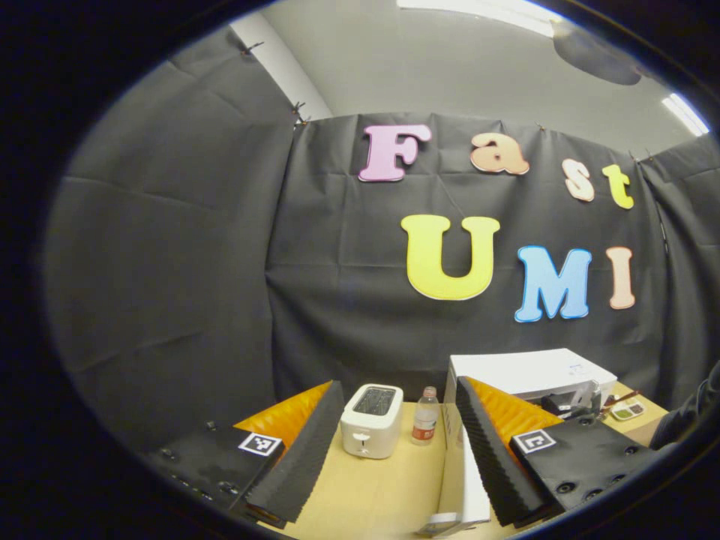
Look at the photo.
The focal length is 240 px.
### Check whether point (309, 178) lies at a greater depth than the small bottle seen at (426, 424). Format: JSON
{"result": true}

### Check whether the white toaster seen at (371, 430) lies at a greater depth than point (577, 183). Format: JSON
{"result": false}

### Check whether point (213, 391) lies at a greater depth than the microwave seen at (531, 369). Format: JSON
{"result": true}

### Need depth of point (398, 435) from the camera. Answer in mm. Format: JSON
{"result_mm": 533}

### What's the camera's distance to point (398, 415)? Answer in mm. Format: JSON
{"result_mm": 501}

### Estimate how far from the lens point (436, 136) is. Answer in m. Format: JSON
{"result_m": 0.851}

